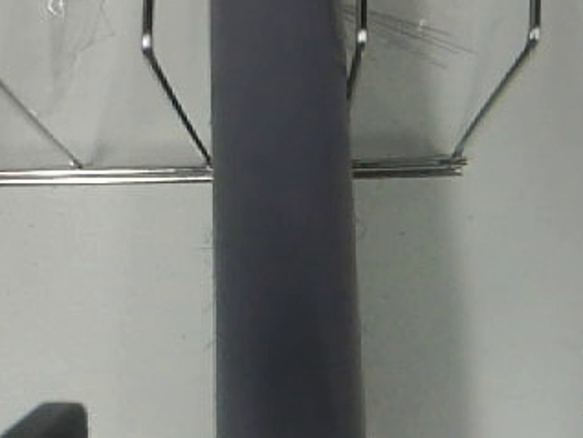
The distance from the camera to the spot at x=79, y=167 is 28.2 cm.
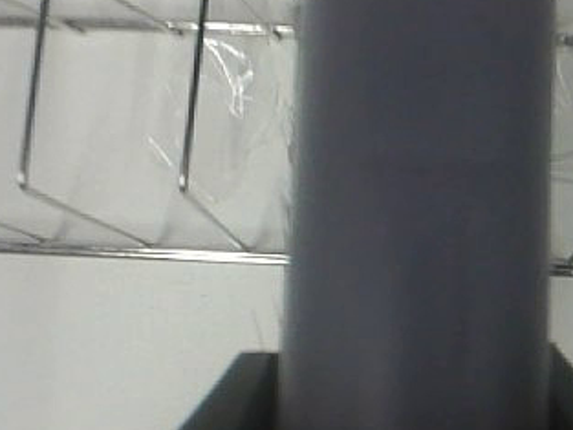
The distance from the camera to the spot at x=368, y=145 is 9.9 cm.
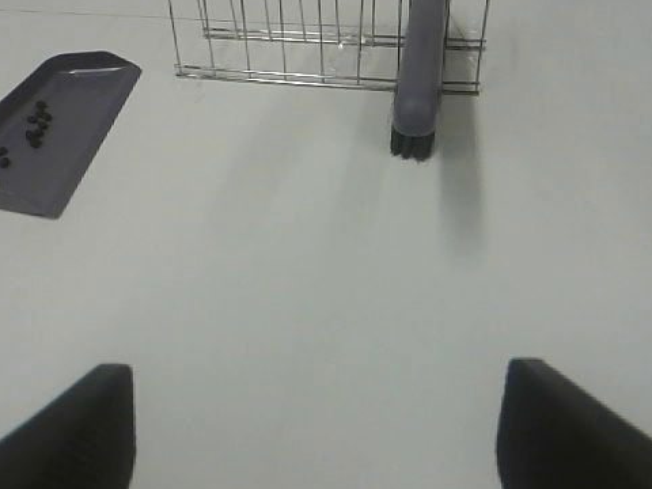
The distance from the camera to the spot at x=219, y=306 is 46.6 cm.
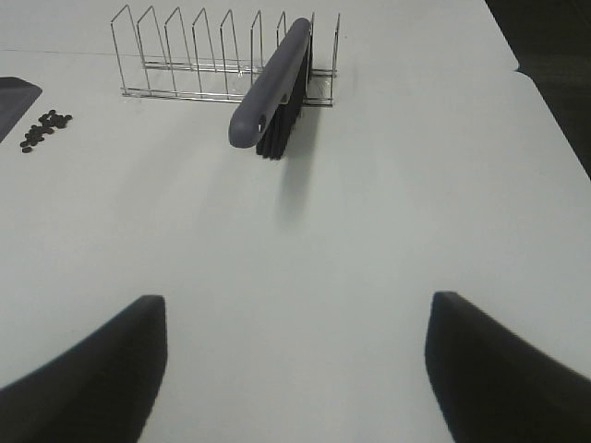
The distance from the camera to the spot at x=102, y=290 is 42.6 cm.
